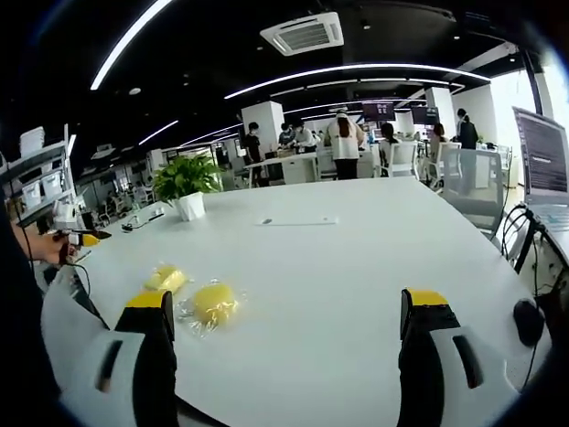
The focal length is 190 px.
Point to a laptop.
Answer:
(542, 162)

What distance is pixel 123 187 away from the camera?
4.409 m

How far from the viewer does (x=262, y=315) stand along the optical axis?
0.294 m

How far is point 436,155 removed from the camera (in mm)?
1983

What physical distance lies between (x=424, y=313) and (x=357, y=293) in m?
0.260

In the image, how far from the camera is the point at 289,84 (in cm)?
413.5

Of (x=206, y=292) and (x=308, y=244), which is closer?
(x=206, y=292)

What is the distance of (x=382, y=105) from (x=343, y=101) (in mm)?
3281

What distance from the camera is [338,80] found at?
3.942 meters

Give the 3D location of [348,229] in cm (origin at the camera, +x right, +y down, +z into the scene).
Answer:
(18.5, 4.5, 53.1)

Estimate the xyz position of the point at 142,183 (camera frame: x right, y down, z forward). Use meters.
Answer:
(-4.661, -0.957, 5.005)

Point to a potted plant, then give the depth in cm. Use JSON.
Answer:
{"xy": [187, 186], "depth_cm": 81.5}

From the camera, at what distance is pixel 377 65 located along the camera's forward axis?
2.694 meters

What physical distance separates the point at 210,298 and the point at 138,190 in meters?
6.203

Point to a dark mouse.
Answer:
(526, 319)

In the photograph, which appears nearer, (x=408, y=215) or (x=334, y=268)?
(x=334, y=268)

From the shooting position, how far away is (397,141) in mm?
2156

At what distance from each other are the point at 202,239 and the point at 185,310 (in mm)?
361

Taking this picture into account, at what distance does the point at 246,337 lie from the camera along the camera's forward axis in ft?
0.826

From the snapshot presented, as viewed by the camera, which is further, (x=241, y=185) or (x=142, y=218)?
(x=241, y=185)
